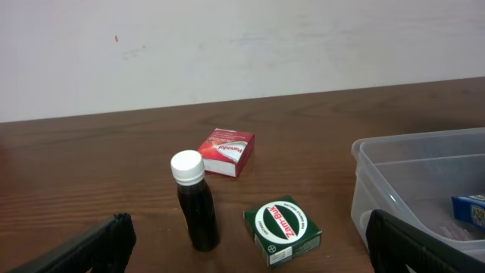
### Which way should the blue pack slide to reach the nearer side edge of the photo, left or right?
right

### Suppose the blue pack gets nudged to the right in the picture; would it end up more centred?
no

